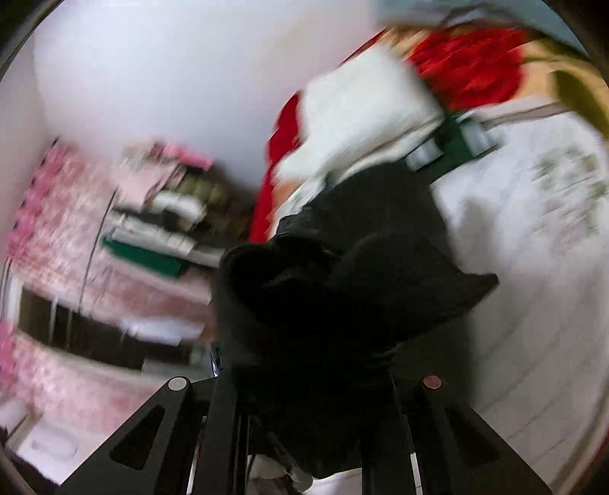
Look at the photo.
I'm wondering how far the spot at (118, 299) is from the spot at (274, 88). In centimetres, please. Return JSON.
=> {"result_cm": 190}
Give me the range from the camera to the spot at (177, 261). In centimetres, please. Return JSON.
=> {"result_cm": 153}
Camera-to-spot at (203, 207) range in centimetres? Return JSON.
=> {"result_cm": 143}
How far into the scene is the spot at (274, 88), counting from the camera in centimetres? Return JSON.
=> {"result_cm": 98}
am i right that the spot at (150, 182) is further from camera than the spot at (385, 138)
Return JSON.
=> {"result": true}
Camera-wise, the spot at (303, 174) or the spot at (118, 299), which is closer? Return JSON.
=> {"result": "spot at (303, 174)"}
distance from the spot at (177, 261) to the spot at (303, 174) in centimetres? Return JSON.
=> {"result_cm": 146}
